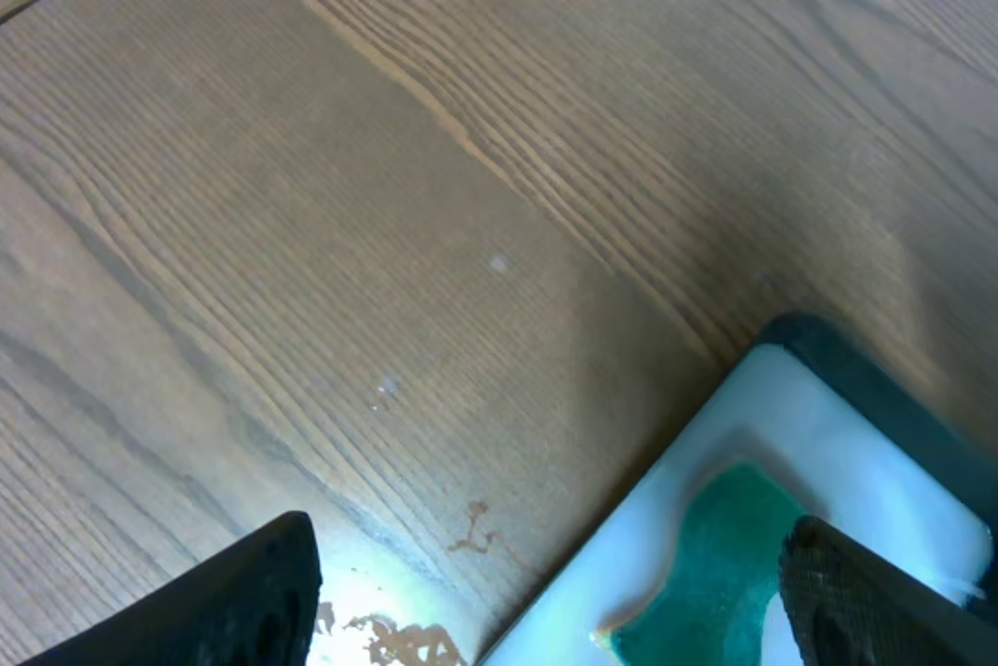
**Question:** For a student exercise: find the displacement, in the gripper frame, from the fingertips to the green sponge. In cm, please. Reply in plain English.
**Answer:** The green sponge is 7.5 cm right, 18.5 cm down and 13.3 cm forward.

